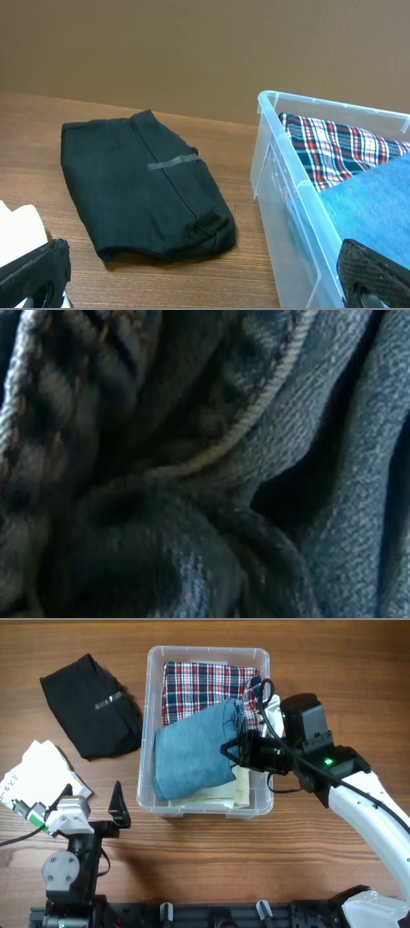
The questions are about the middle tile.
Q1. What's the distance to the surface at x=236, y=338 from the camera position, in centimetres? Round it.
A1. Close to 9 cm.

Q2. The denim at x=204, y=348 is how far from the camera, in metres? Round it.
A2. About 0.09 m.

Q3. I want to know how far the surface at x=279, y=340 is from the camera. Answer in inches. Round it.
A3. I'd estimate 3 in.

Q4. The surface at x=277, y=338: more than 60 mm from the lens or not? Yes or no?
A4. Yes.

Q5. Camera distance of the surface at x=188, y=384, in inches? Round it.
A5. Around 3 in.

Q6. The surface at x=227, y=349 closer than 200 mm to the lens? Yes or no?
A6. Yes.

